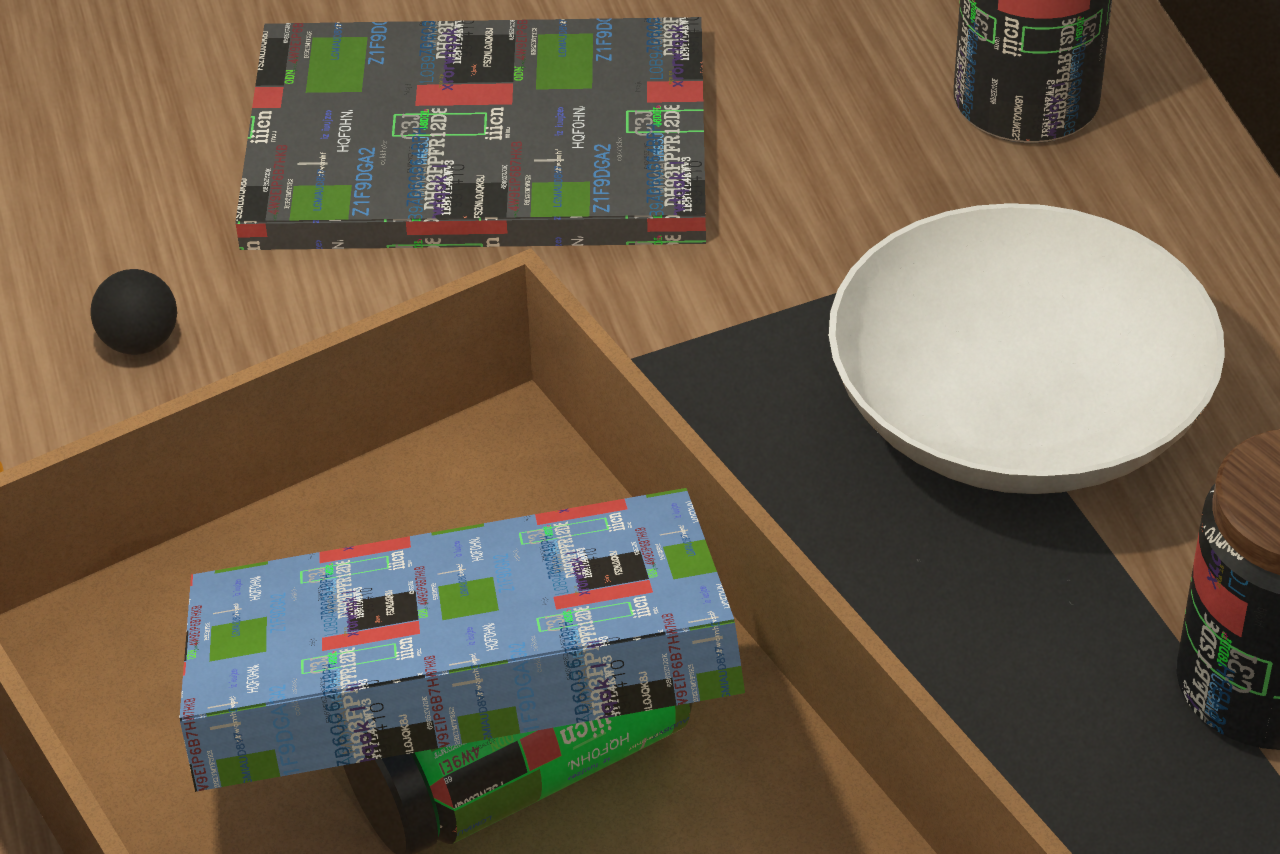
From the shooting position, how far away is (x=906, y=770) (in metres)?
1.17

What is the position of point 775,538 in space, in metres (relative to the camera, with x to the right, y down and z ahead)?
(0.055, 0.045, 1.198)

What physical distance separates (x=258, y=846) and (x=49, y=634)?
5.92 inches

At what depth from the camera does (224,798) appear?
1.20 m

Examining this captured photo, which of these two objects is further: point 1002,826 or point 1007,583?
point 1007,583

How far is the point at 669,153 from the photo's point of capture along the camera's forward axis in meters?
1.46

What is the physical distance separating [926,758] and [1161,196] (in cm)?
41.6

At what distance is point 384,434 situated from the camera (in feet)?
4.38

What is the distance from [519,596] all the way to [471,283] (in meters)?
0.23

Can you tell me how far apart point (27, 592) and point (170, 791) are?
0.13 m

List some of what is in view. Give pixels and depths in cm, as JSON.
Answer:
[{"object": "ball", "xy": [133, 311], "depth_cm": 136.1}, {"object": "bowl", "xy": [1025, 346], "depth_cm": 137.4}]

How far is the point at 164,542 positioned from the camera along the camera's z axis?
4.266ft

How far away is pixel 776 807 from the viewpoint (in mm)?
1192

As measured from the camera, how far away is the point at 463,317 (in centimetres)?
131.6

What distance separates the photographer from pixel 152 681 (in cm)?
124.5

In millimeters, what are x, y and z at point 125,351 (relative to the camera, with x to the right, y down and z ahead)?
(-238, -35, 1374)

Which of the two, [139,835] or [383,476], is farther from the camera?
[383,476]

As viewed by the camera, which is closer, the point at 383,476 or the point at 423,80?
the point at 383,476
